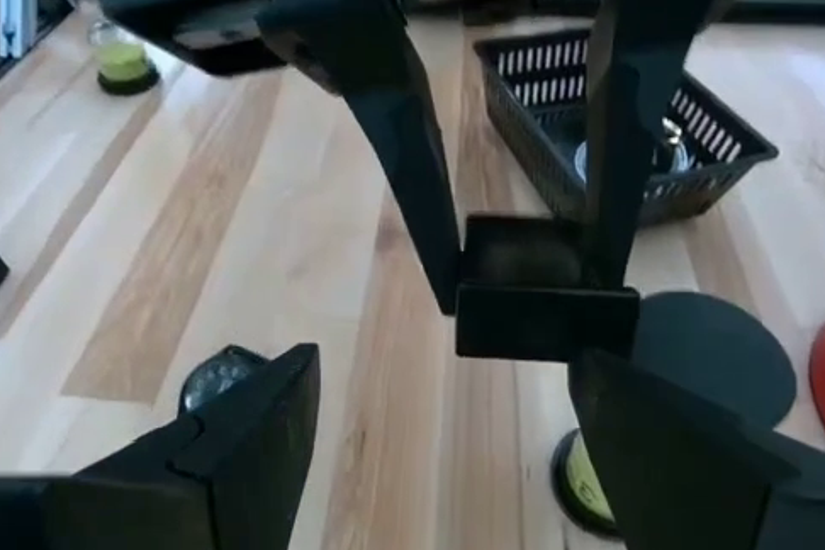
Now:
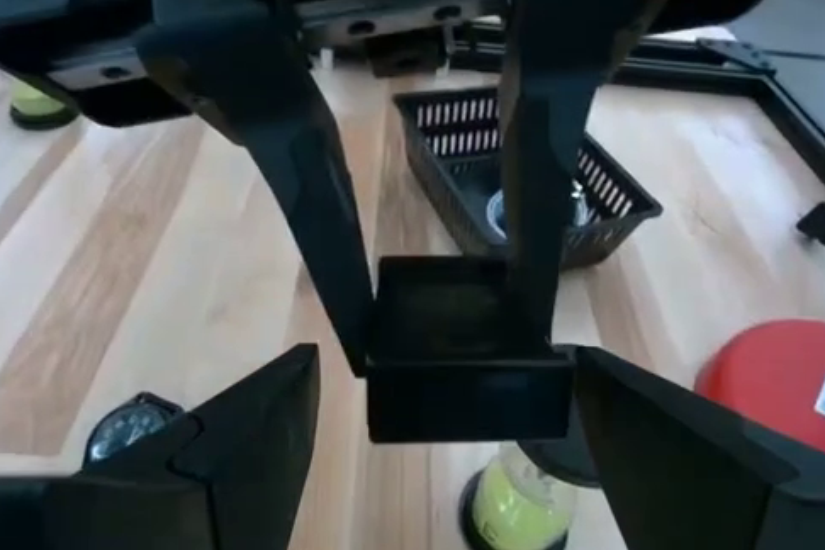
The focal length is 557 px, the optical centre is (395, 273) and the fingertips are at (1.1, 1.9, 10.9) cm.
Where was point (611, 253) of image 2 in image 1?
[715, 202]
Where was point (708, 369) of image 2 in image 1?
out of view
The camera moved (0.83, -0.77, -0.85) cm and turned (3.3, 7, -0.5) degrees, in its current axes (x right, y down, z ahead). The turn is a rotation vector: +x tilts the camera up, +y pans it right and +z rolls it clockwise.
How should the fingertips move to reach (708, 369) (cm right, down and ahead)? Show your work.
Match in image 1: out of view, so can't triangulate
Estimated depth ≈ 28.9 cm
Right of the camera ≈ 16.4 cm
Down from the camera ≈ 5.0 cm
From the fingertips = (right, down, depth) - fingertips = (16.4, 5.0, 28.9) - (1.1, 1.9, 10.9) = (15.3, 3.1, 18.0) cm
Between the fingers? no
